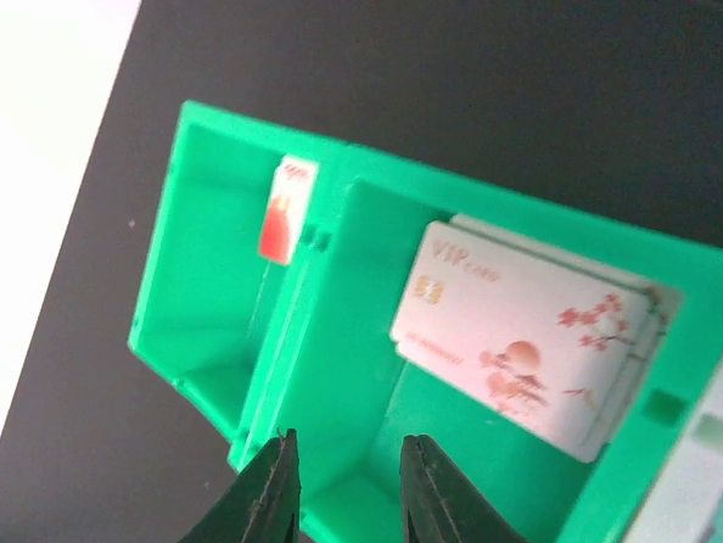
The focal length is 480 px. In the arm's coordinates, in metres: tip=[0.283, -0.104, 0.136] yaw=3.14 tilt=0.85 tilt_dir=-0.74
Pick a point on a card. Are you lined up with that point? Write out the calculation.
Card: at (531, 335)
Where the gripper would land, going straight down: (529, 401)
Gap right in the image ≈ 0.002 m
Gap up in the image ≈ 0.024 m
Image right, in the arm's axes = (cos(yaw), sin(yaw)) = (cos(3.14), sin(3.14)) = (-1.000, 0.002)
Image up, in the arm's axes = (-sin(yaw), cos(yaw)) = (-0.002, -1.000)
Move = gap right * image right + gap up * image up = 0.002 * (-1.000, 0.002) + 0.024 * (-0.002, -1.000) = (-0.002, -0.024) m
Goal = tip + move = (0.283, -0.104) + (-0.002, -0.024) = (0.281, -0.128) m
Length of the move = sqrt((-0.002)^2 + (-0.024)^2) = 0.024 m
Lined up (within 0.02 m)? 0.024 >= 0.02, so no
